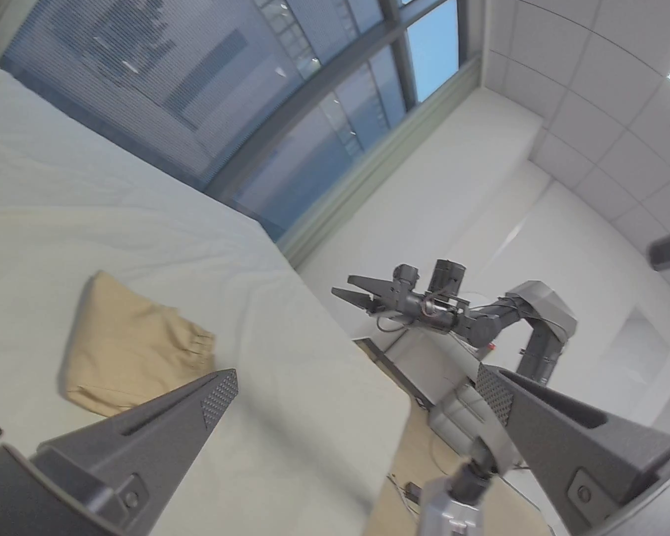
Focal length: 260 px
The depth of the surface at (271, 160) is 1.5 meters.
Seen from the camera, the surface at (371, 259) lies at a depth of 2.2 meters.
Between the surface at (500, 183) and the surface at (231, 81), the more distant from the lens is the surface at (500, 183).
